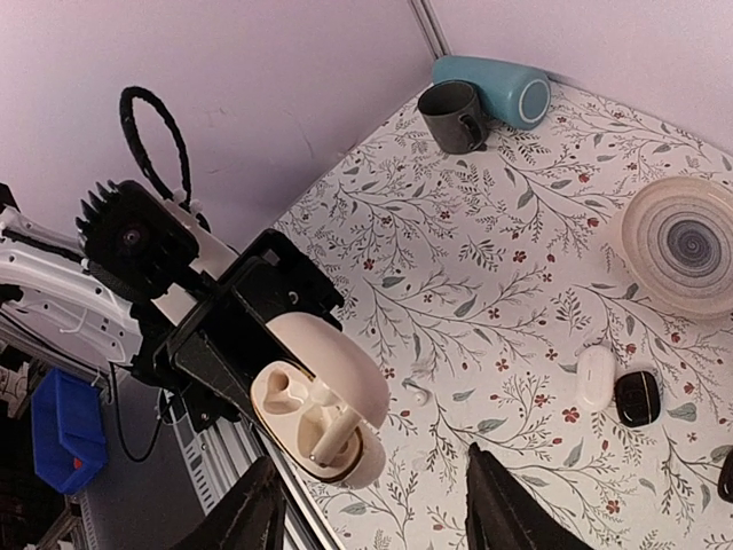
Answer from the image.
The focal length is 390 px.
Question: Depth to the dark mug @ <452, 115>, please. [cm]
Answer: 50.1 cm

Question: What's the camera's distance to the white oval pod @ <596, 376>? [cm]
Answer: 32.1 cm

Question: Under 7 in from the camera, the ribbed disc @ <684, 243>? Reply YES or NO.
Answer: NO

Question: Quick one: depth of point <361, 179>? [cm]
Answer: 65.3 cm

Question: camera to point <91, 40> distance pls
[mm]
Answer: 408 mm

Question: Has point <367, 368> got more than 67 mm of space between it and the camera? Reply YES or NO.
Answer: YES

